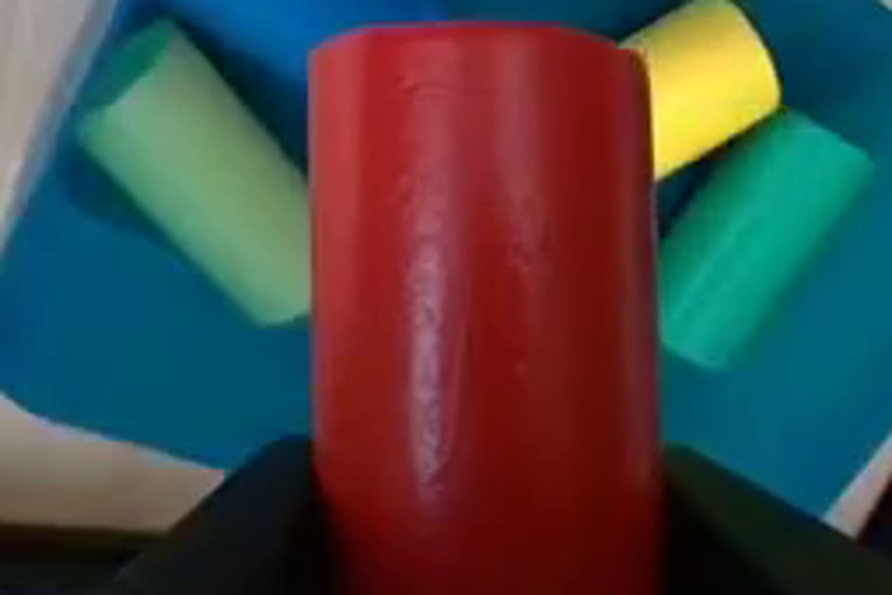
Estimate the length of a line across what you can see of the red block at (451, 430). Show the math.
True size: about 2.6 cm
Edges: (316, 432), (656, 428)
Apparent size = sqrt((656 - 316)^2 + (432 - 428)^2) = 340 px
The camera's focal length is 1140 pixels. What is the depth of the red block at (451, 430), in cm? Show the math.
Depth = focal length * true size / apparent size = 1140 * 2.6 / 340 = 8.7 cm
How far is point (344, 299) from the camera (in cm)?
8.9
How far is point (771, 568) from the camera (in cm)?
7.7
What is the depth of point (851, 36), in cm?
23.1
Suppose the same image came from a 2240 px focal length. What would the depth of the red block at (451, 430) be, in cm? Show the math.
Depth = focal length * true size / apparent size = 2240 * 2.6 / 340 = 17.1 cm
